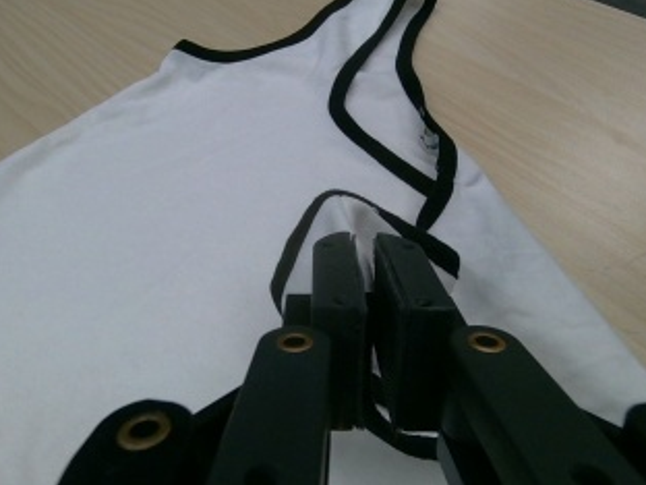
- Pixel [423, 361] vs pixel [375, 154]: is the first one farther from the camera?
- No
- Which is nearer in depth, pixel [363, 388] or pixel [222, 34]?
- Pixel [363, 388]
- i need the depth for pixel [315, 293]
- Around 8.2cm
- ok so pixel [44, 289] and pixel [79, 141], which one is further away from the camera in this shot
- Pixel [79, 141]
- Measure the straight-line distance from pixel [375, 154] to pixel [44, 289].
- Around 16.5cm
